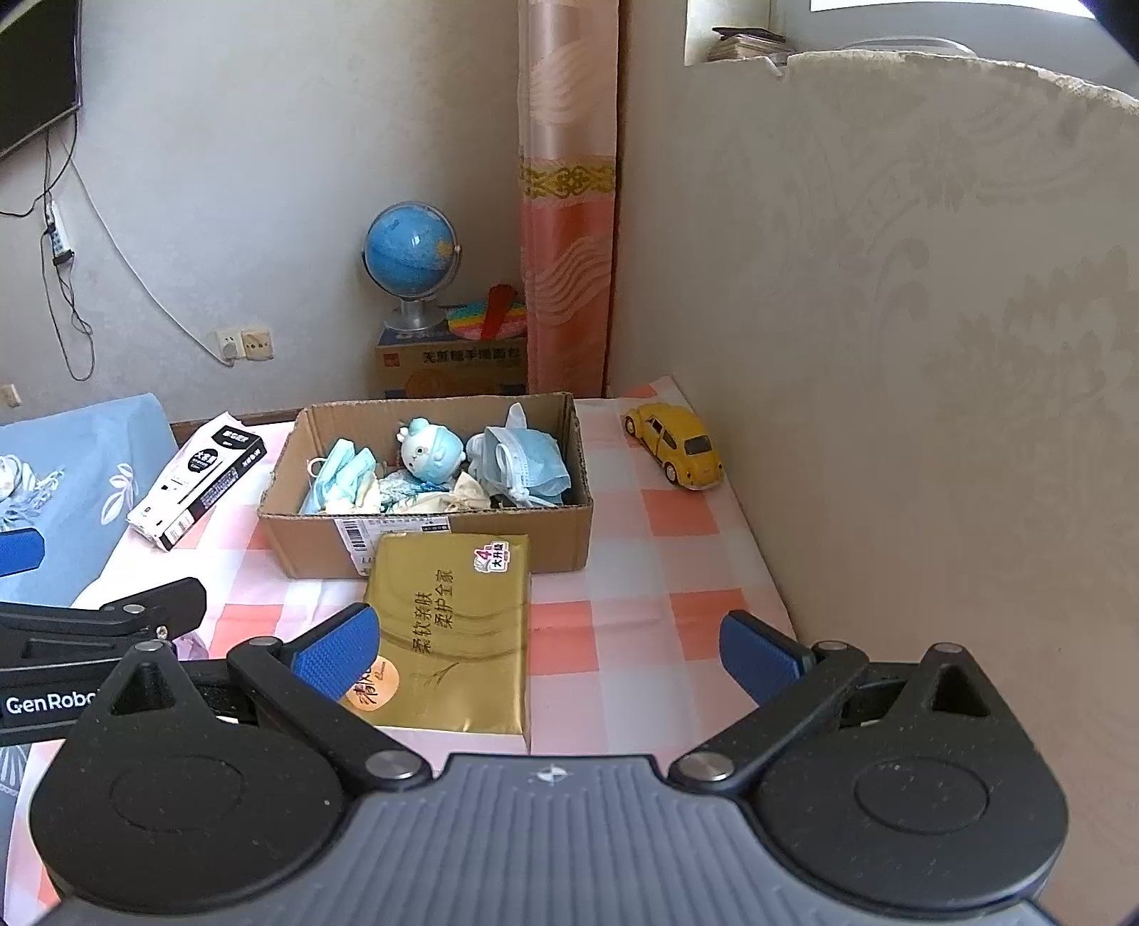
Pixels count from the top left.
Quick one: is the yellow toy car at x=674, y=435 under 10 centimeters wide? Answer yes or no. Yes
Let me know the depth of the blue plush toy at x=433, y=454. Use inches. 15.9
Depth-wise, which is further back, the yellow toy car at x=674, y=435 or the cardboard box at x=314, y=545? yellow toy car
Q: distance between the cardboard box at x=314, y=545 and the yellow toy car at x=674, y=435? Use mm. 301
